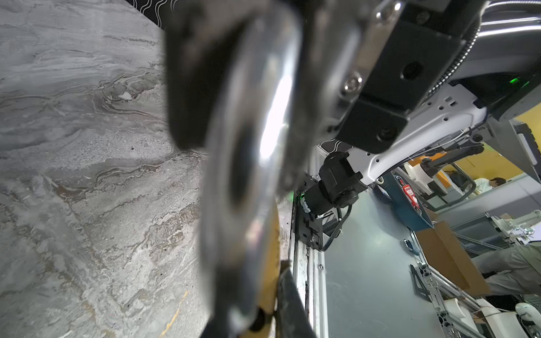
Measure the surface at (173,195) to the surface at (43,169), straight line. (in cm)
15.0
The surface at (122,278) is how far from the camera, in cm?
22.3
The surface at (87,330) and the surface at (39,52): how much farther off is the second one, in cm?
10.7
